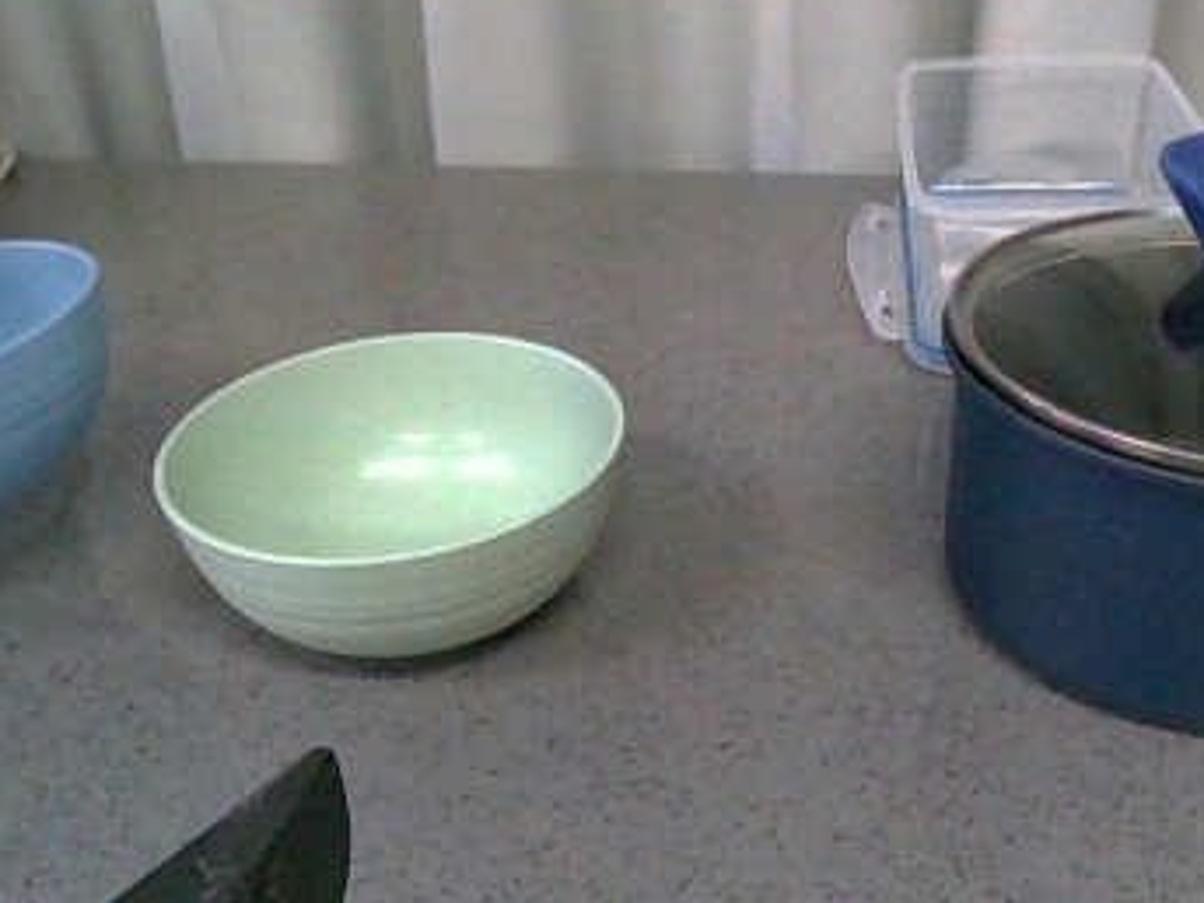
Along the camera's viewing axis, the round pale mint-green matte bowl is 18.2 in out.
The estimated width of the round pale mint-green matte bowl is 4.9 in.
